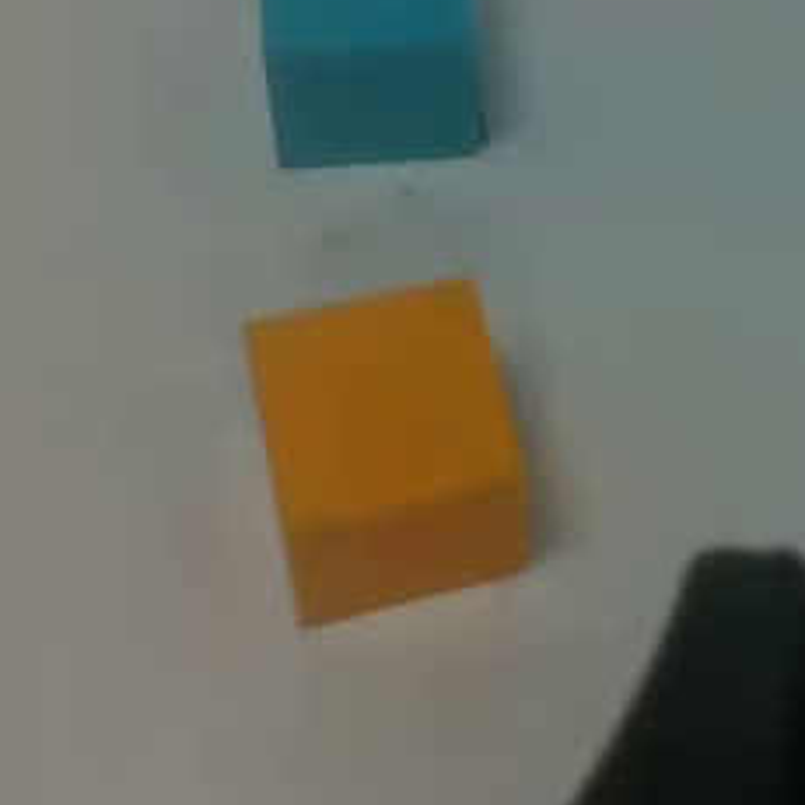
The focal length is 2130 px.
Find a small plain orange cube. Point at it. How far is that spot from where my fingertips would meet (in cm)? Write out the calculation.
Where the fingertips would meet: pixel (765, 646), depth ≈ 12.0 cm
Small plain orange cube: pixel (400, 477), depth ≈ 35.1 cm
Ahead = object depth − fingertip depth = 35.1 − 12.0 = 23.1 cm
Right of the fingertips ≈ -5.5 cm
Down from the fingertips ≈ 3.0 cm
Straight-line distance = √(ahead² + right² + down²) = √(23.1² + (-5.5)² + 3.0²) = 23.9 cm
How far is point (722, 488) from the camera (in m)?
0.401
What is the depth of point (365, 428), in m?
0.356
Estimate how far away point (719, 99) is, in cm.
46.0
